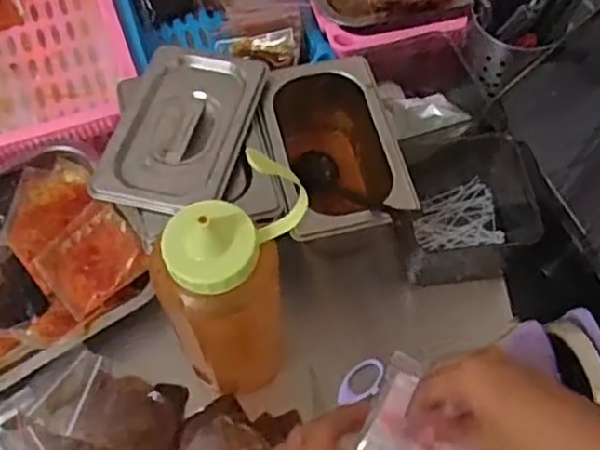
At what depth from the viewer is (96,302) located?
0.601 m

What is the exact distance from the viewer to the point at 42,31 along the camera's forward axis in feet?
2.489

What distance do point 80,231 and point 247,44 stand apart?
0.253 meters

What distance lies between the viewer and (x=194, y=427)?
578 millimetres

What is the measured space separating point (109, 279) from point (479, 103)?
38.1cm

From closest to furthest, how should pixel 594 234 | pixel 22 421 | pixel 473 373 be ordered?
pixel 473 373 → pixel 22 421 → pixel 594 234

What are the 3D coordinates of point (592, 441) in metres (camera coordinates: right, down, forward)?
(0.161, 0.119, 0.374)

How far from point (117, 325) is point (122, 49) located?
0.279 meters

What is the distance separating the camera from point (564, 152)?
0.766m

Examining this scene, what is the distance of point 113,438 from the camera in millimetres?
555

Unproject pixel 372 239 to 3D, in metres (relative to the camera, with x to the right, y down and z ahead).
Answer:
(0.073, 0.015, 0.695)

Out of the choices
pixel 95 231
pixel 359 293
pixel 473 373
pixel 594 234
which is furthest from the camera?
pixel 594 234

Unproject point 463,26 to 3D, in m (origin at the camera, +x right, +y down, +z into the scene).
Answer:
(0.155, -0.188, 0.648)

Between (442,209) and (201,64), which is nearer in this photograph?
(201,64)

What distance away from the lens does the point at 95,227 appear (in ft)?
2.067

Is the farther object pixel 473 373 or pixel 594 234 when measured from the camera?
pixel 594 234

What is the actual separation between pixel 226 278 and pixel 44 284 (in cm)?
26.8

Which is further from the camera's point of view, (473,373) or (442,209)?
(442,209)

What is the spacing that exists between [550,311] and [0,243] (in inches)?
19.84

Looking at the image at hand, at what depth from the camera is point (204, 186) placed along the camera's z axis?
1.832 ft

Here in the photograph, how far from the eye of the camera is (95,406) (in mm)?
565

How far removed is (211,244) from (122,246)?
0.227m

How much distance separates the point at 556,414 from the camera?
1.263 feet
